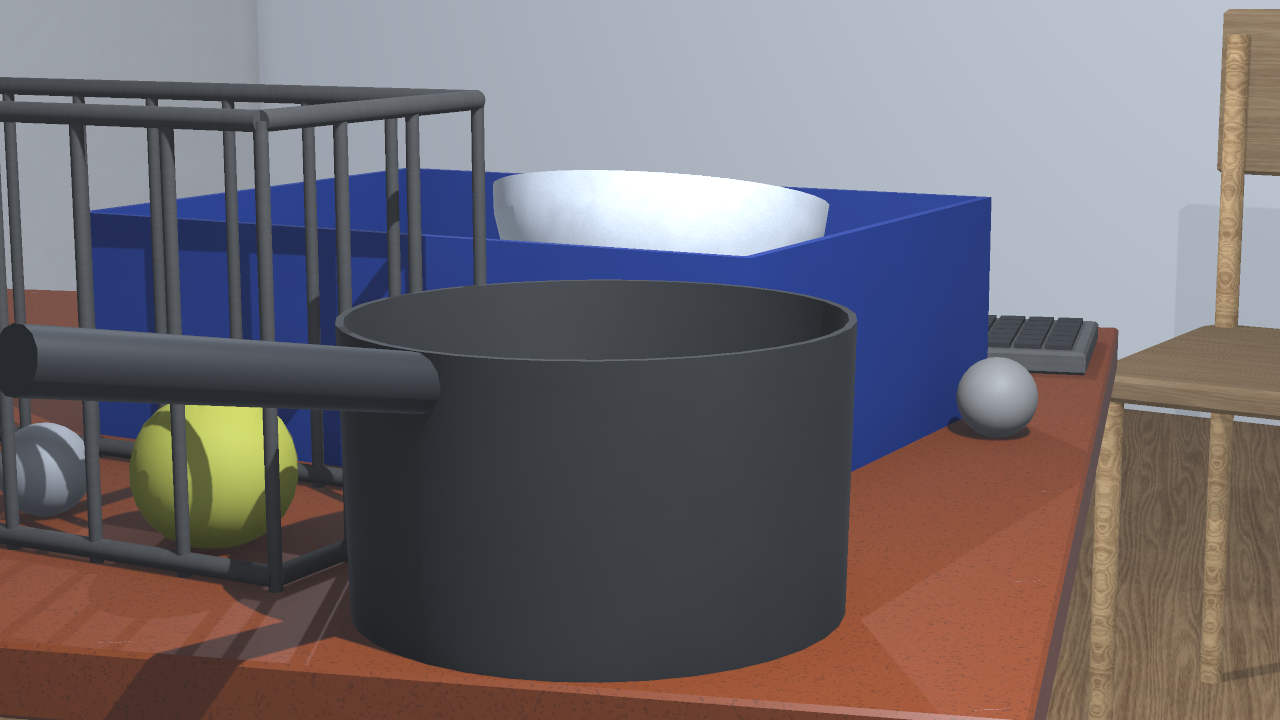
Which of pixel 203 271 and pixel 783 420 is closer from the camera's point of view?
pixel 783 420

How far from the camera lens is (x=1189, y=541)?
11.477ft

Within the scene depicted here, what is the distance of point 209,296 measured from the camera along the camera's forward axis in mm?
1132

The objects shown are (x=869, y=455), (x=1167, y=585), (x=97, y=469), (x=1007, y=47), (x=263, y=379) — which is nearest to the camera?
(x=263, y=379)

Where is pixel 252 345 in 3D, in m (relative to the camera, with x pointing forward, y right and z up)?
(0.703, -0.124, 0.005)

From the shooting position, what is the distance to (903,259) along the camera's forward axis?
3.698ft

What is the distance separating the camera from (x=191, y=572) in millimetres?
901

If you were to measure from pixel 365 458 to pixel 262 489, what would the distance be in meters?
0.140

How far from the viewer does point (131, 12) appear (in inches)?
210.55

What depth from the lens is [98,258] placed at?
116.6 centimetres

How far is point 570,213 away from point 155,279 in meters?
0.210

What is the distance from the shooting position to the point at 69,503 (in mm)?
999

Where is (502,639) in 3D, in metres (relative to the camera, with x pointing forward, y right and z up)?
(0.773, -0.048, -0.098)

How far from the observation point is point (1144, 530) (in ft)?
11.704

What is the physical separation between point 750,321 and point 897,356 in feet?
0.749

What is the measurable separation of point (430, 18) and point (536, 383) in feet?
15.585

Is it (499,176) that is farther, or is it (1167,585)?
(1167,585)
